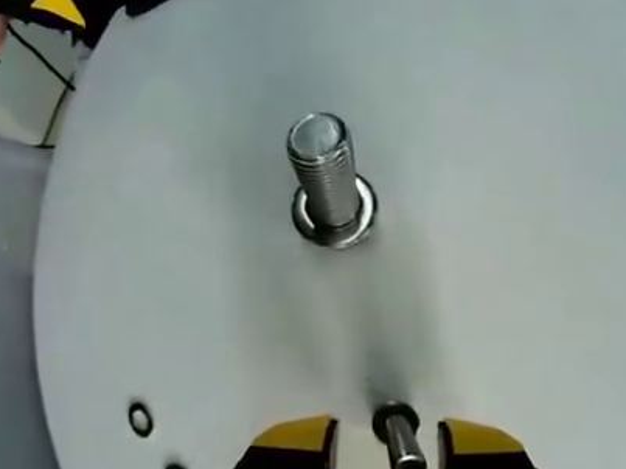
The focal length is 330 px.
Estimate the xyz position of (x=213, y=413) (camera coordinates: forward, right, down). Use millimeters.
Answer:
(132, -50, 80)

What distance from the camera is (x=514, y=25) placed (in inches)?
7.28

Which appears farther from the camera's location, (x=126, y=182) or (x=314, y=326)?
(x=126, y=182)

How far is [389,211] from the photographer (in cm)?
14.8

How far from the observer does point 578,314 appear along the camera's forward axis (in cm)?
11.4

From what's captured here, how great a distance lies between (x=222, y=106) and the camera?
19.2 cm

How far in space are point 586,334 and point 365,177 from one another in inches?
5.25

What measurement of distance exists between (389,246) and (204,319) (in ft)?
0.30

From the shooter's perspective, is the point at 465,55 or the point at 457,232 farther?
the point at 465,55

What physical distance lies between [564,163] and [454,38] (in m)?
0.12

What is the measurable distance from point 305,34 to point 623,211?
9.25 inches

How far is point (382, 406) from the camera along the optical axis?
4.74 inches

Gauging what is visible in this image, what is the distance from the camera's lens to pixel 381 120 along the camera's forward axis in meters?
0.17

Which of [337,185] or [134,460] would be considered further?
[134,460]

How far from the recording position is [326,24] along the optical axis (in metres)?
0.21

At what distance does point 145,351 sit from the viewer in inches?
5.87

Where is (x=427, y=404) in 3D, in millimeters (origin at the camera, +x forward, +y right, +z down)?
(117, 46, 70)
